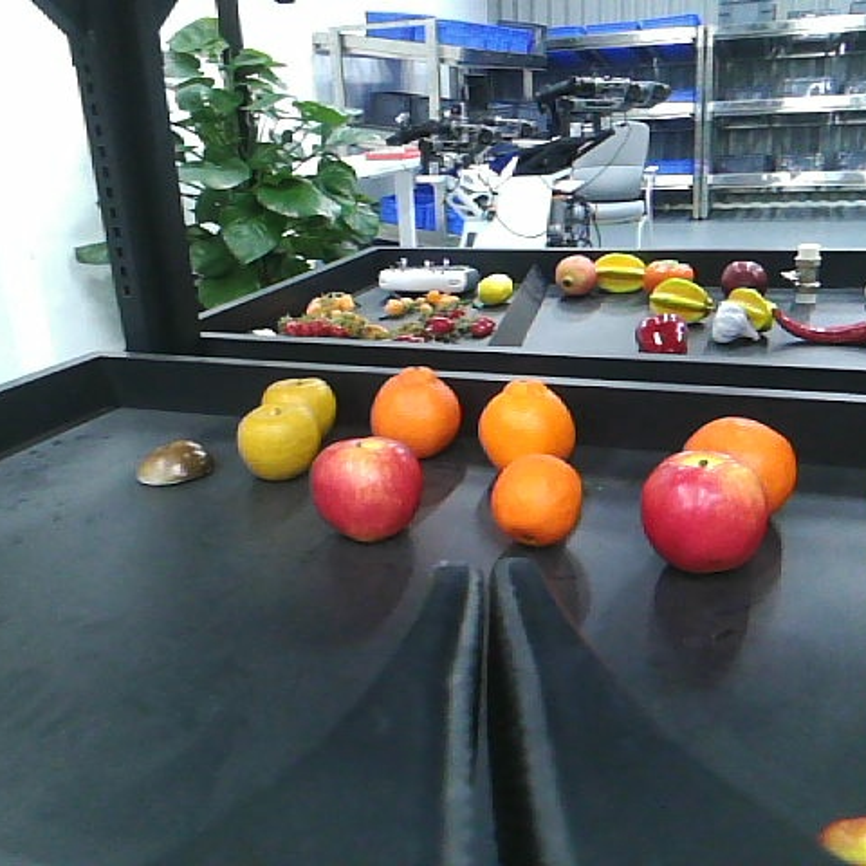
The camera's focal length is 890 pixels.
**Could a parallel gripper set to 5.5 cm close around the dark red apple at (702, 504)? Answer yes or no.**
no

